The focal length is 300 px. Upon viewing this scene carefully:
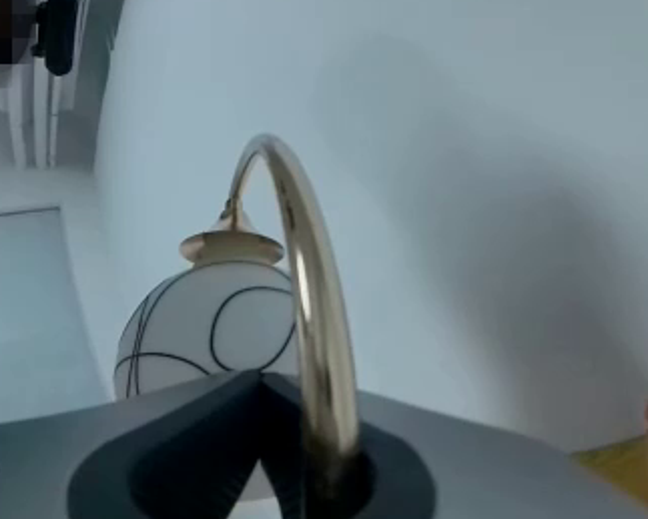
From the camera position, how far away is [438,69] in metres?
0.331

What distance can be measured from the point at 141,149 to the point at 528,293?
4.132 ft

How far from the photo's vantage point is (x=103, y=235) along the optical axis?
176.3 centimetres

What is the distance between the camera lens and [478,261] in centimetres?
36.9

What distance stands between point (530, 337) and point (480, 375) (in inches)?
3.45

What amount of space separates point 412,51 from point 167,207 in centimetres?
87.2

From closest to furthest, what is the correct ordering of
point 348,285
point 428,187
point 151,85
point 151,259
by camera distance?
point 428,187 → point 348,285 → point 151,85 → point 151,259

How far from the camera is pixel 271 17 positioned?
0.455 metres

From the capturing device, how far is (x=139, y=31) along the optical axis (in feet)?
2.788

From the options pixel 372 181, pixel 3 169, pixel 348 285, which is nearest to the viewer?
pixel 372 181

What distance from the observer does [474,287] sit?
37.9 cm

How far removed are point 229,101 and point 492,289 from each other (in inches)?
23.94

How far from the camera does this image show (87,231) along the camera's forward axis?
1693 mm

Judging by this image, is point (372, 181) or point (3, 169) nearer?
point (372, 181)

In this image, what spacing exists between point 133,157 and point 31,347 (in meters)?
1.433

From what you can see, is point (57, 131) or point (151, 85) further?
point (57, 131)

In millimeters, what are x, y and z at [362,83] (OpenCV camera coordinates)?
(63, -252, 398)

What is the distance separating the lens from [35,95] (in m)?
1.094

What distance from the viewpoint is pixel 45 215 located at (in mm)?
1553

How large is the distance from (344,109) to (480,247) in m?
0.273

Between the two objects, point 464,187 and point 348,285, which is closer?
point 464,187

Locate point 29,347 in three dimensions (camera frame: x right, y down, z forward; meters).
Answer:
(-1.766, 0.620, 1.315)

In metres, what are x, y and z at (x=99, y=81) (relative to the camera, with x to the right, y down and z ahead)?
(-1.481, -1.194, 1.457)
